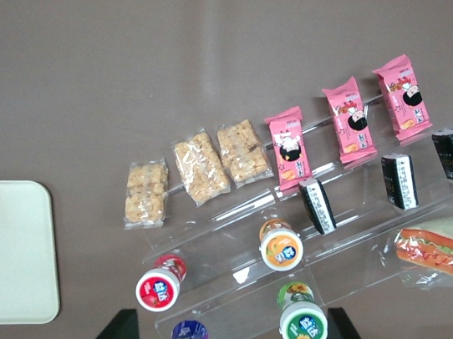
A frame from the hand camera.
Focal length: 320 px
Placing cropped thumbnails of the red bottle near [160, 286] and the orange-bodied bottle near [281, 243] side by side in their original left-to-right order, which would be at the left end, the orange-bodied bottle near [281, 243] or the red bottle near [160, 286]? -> the red bottle
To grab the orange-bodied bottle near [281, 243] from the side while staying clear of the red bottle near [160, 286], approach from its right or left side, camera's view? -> right
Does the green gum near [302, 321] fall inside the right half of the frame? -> yes
